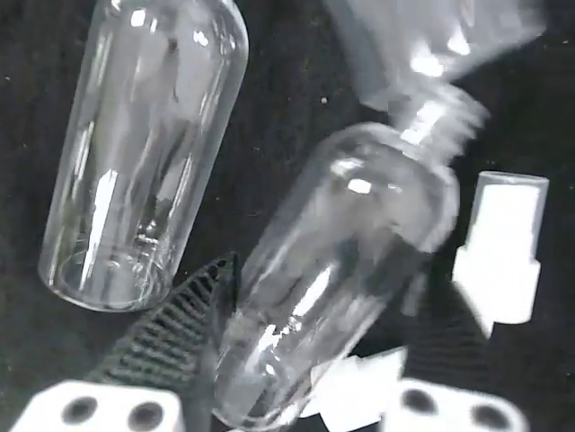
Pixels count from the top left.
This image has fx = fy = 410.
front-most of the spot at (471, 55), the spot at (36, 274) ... spot at (471, 55)
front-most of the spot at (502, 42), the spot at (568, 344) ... spot at (502, 42)
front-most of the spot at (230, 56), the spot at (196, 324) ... spot at (196, 324)
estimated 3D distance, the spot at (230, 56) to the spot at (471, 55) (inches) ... 2.7
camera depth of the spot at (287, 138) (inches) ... 5.2
